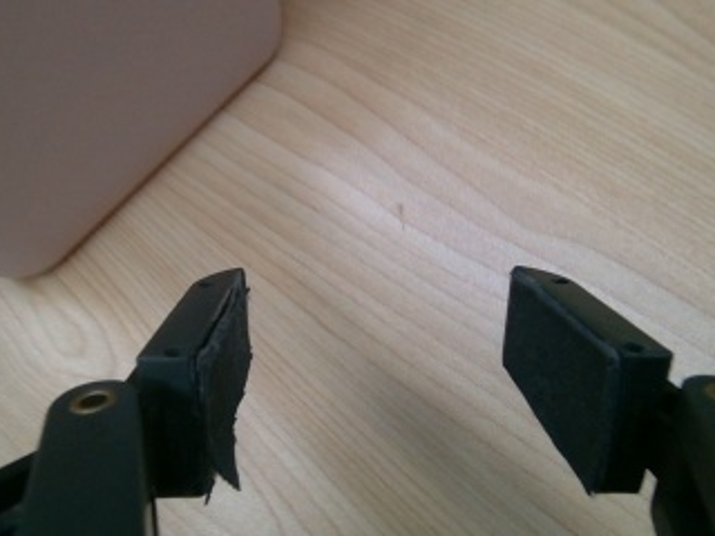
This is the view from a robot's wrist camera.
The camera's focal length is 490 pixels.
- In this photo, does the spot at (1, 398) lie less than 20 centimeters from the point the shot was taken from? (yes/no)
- Yes.
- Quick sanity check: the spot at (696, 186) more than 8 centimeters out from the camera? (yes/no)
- Yes.
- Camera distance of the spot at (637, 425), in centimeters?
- 7 centimeters.
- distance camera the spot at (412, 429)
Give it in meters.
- 0.14 meters.
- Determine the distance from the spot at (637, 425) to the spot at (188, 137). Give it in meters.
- 0.16 meters.
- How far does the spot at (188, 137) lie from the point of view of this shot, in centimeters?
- 18 centimeters.
